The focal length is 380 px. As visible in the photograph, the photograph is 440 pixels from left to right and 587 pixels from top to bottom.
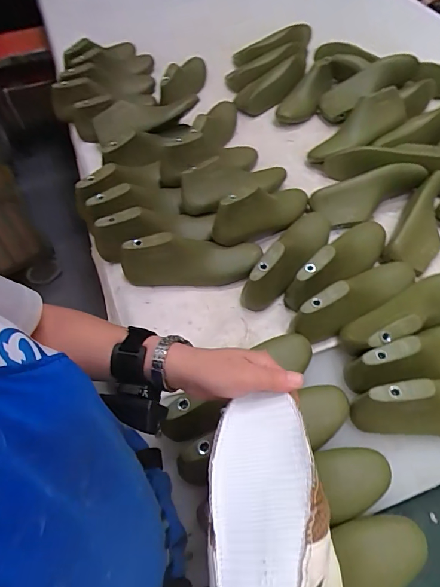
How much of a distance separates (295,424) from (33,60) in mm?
1935

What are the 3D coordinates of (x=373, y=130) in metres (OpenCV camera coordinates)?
(0.348, -0.370, 0.866)

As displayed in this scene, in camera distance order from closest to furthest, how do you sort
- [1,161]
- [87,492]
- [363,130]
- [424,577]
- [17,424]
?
1. [17,424]
2. [87,492]
3. [424,577]
4. [363,130]
5. [1,161]

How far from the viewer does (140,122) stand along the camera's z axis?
834mm

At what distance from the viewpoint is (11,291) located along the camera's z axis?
34.5cm

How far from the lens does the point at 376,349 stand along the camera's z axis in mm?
552

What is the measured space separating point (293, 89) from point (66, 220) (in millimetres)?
1237

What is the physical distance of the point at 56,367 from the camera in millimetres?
261

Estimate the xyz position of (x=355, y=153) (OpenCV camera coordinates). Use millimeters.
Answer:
(294, -304, 831)

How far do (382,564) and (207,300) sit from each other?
17.48 inches

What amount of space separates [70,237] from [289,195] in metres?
1.316

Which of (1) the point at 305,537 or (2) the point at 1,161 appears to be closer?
(1) the point at 305,537

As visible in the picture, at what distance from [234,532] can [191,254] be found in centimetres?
45.5

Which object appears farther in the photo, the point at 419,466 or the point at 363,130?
the point at 363,130

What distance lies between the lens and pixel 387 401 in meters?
0.515

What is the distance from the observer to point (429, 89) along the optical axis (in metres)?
0.996

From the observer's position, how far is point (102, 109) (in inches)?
33.56

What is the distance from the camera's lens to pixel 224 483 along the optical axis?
31.7cm

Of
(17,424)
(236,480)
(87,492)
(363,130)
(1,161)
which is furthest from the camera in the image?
(1,161)

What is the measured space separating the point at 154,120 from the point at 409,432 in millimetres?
772

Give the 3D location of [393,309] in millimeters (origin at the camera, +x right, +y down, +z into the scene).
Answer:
(287, 26, 632)

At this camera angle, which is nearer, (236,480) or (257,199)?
(236,480)

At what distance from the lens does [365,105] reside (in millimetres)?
862
